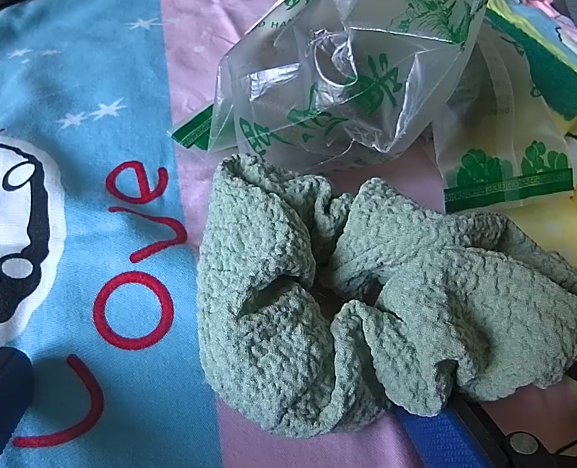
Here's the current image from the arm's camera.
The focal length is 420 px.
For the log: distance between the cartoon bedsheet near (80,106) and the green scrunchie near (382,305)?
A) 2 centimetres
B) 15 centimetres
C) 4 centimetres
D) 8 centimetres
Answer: B
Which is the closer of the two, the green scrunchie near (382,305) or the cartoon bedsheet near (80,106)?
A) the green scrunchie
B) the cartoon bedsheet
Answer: A
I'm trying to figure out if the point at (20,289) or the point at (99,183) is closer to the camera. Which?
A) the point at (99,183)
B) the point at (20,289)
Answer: B
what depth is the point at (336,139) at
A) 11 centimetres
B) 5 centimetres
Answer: A
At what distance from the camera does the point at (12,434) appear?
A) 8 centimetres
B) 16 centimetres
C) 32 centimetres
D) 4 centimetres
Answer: A
